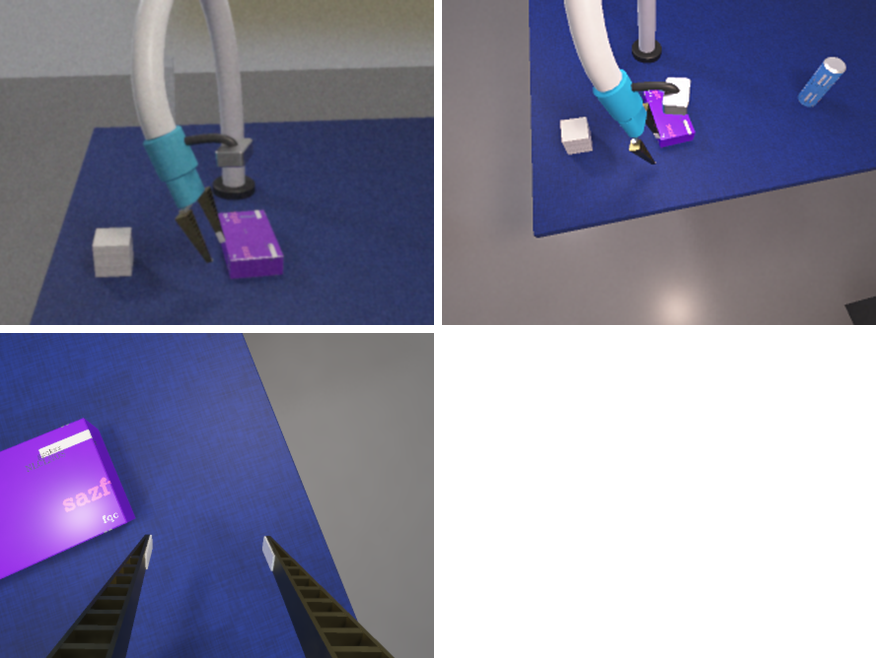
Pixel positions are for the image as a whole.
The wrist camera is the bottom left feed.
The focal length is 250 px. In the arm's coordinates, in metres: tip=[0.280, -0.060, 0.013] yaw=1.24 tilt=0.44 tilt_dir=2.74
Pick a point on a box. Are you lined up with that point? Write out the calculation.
Box: pixel (14, 511)
Spot straight below the gripper: (198, 524)
Gap right in the picture ≈ -0.138 m
Gap up in the picture ≈ 0.012 m
Picture right, in the arm's axes = (cos(yaw), sin(yaw)) = (cos(1.24), sin(1.24)) = (0.325, 0.946)
Picture up, in the arm's axes = (-sin(yaw), cos(yaw)) = (-0.946, 0.325)
Move = gap right × picture right + gap up × picture up = -0.138 × (0.325, 0.946) + 0.012 × (-0.946, 0.325) = (-0.056, -0.127) m
Target = tip + move = (0.280, -0.060) + (-0.056, -0.127) = (0.224, -0.187) m
Distance to move = √((-0.056)² + (-0.127)²) = 0.139 m
Lined up (within 0.02 m)? 0.139 ≥ 0.02, so no
